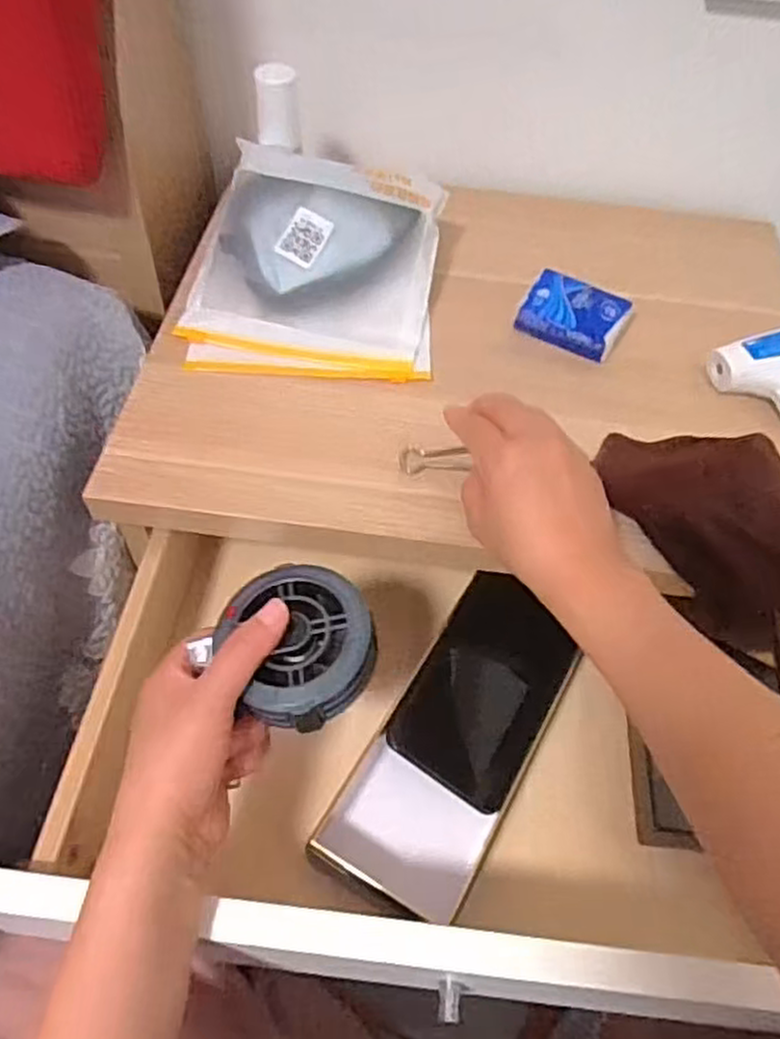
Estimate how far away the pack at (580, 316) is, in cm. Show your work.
Endpoints: (524, 297), (620, 336)
Physical size ≈ 7.9 cm
Size in pixels = √((620 − 524)² + (336 − 297)²) = 104 px
Focal length ≈ 740 px
Distance = focal length × physical size / size in pixels = 740 × 7.9 / 104 = 56.2 cm
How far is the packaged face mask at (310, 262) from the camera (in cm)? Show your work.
Endpoints: (174, 327), (429, 325)
Physical size ≈ 19.0 cm
Size in pixels = √((429 − 174)² + (327 − 325)²) = 255 px
Distance = focal length × physical size / size in pixels = 740 × 19.0 / 255 = 55.1 cm
